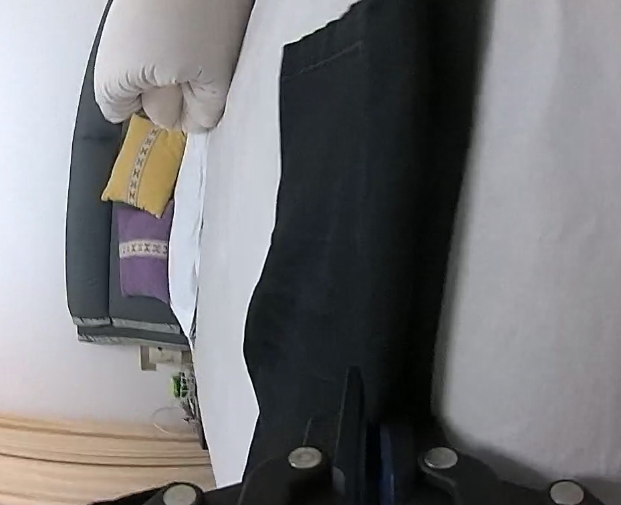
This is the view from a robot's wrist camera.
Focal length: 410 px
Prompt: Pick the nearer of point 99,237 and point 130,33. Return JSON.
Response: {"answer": "point 130,33"}

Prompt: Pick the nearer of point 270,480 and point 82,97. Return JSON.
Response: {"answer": "point 270,480"}

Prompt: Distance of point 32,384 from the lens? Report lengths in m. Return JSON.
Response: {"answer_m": 1.84}

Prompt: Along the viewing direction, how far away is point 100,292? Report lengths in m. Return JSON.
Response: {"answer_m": 1.83}

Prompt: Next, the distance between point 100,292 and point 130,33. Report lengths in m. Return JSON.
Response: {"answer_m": 1.37}

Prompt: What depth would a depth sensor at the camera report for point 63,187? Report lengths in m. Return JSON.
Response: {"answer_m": 1.77}

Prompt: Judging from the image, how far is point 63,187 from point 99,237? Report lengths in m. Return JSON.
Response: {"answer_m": 0.34}

